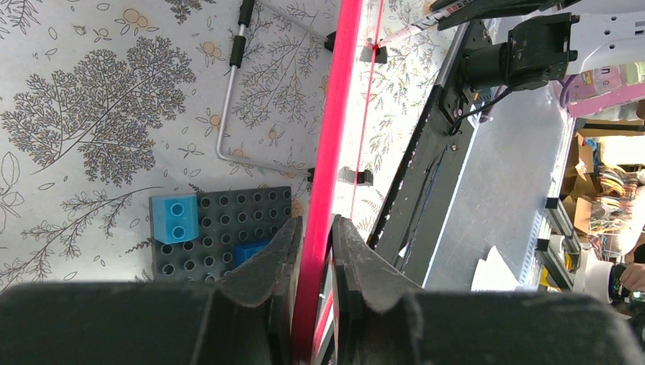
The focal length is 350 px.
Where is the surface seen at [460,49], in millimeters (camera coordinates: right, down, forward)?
(217, -210, 550)

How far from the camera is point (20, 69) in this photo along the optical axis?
0.717 ft

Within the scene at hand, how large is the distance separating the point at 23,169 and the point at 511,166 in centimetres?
74.3

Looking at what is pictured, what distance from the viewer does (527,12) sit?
0.928 ft

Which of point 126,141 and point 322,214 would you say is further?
point 126,141

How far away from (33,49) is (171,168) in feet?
0.37

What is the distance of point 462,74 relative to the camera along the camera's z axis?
547 millimetres

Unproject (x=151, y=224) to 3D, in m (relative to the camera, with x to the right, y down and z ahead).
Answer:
(-0.132, 0.032, 0.270)

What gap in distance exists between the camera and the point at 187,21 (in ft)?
0.93

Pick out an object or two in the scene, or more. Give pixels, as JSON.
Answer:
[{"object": "metal stand wire", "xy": [228, 95]}]

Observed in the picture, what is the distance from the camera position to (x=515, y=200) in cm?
72.1

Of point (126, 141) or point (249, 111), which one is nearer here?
point (126, 141)

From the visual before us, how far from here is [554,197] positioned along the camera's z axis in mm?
844

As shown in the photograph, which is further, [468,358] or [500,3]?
[500,3]

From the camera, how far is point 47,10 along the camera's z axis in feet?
0.74

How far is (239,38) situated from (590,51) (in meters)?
0.41

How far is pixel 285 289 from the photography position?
7.7cm
